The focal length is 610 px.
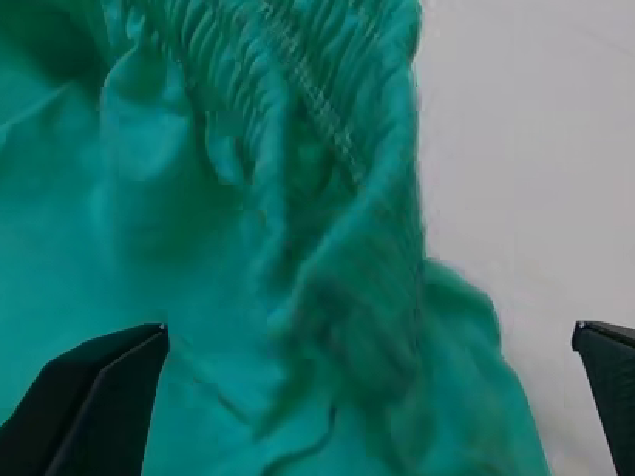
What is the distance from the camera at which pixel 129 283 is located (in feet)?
0.48

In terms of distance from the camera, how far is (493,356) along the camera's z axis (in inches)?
5.59

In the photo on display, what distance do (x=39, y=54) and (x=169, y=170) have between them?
7.6cm

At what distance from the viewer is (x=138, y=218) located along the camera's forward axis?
0.14 metres

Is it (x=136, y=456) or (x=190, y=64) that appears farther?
(x=190, y=64)

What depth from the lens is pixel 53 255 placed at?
0.15 metres

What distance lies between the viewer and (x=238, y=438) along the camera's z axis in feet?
0.43

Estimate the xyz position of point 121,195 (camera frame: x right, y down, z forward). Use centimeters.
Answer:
(-4.7, -1.0, 14.6)

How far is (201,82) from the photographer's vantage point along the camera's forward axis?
143mm

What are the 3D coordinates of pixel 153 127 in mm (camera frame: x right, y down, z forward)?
(-39, -26, 147)

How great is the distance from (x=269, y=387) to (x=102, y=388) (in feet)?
0.20

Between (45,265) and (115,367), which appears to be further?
(45,265)

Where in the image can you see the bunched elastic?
[348,190]

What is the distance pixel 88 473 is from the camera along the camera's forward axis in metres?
0.07

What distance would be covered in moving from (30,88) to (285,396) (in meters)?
0.12

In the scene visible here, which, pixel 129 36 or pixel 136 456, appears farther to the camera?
pixel 129 36

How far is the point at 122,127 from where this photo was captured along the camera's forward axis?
149 mm
